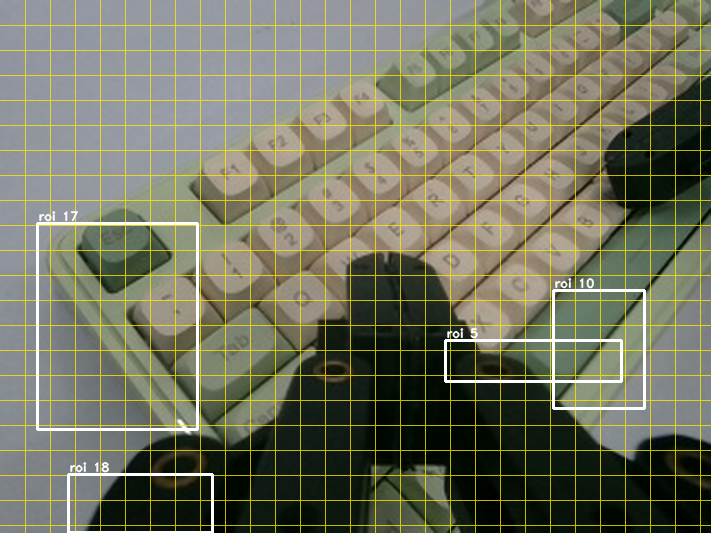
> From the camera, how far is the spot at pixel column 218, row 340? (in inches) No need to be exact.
~5 in
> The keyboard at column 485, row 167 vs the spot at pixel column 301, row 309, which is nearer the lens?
The spot at pixel column 301, row 309
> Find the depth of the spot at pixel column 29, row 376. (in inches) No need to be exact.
~6 in
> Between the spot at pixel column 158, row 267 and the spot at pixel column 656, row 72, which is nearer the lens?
The spot at pixel column 158, row 267
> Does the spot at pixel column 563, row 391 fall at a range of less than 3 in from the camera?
No
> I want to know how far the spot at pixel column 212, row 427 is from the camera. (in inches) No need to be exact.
~5 in
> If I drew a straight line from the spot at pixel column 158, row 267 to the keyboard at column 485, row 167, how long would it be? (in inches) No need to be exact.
~4 in
